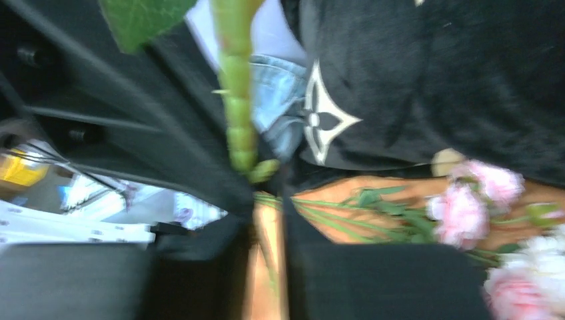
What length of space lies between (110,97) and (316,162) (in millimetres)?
427

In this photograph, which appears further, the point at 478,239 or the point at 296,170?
the point at 296,170

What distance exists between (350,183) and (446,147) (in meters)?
0.165

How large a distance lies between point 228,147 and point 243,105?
1.4 cm

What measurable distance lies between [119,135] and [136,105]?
0.027 meters

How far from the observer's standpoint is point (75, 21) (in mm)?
75

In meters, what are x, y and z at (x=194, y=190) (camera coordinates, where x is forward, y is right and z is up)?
(0.104, -0.031, -0.012)

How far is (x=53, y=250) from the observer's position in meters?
0.033

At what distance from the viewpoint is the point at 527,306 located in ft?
0.749

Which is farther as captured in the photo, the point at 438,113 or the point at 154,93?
the point at 438,113

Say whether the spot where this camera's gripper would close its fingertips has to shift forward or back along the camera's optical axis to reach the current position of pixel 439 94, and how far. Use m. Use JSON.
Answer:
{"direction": "forward", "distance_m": 0.160}

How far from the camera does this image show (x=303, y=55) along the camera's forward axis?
55.7 centimetres

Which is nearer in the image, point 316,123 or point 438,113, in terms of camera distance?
point 438,113

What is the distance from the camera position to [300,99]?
51.6 centimetres

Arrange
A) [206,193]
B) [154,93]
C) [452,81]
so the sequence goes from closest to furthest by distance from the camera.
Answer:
[154,93] < [206,193] < [452,81]

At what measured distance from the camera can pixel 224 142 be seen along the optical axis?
0.288 ft

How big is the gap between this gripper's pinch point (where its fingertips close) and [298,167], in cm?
38.3

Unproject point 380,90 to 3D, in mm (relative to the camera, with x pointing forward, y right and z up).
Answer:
(346, 122, 82)

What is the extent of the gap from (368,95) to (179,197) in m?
0.483

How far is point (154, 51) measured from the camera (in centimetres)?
8.0

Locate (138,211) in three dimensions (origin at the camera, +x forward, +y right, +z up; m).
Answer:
(0.705, -0.350, -0.130)

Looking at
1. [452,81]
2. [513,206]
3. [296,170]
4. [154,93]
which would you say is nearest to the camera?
[154,93]

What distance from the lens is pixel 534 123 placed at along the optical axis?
0.912 ft

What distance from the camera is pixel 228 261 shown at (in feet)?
0.219

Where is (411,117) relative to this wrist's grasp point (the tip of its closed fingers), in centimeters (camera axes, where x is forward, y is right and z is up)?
(19.1, 16.3, 6.8)

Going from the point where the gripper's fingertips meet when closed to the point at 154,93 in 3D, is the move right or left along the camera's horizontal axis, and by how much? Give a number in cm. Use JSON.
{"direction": "left", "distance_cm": 2.9}
